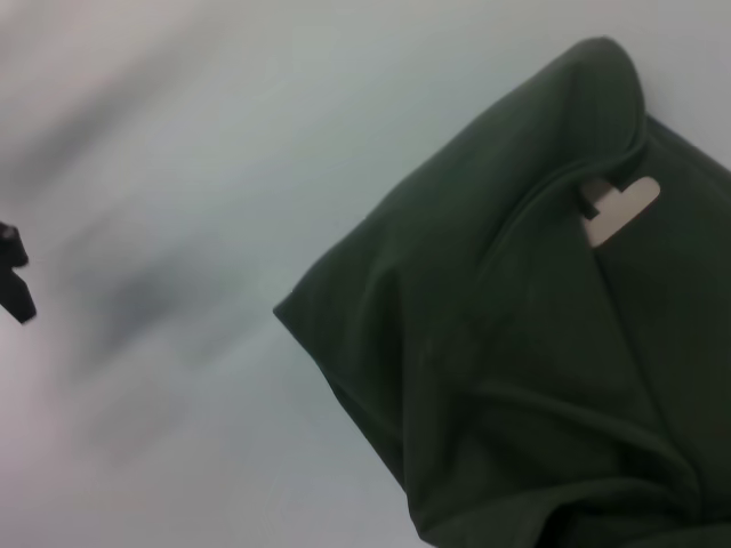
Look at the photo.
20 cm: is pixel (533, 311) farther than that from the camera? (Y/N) Y
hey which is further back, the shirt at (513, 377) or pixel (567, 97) pixel (567, 97)
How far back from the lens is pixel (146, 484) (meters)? 0.362 m
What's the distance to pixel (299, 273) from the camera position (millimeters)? 388 mm
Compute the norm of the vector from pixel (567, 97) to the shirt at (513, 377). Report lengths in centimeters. 15.0 cm
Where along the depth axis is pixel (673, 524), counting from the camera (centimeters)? 27.2 cm
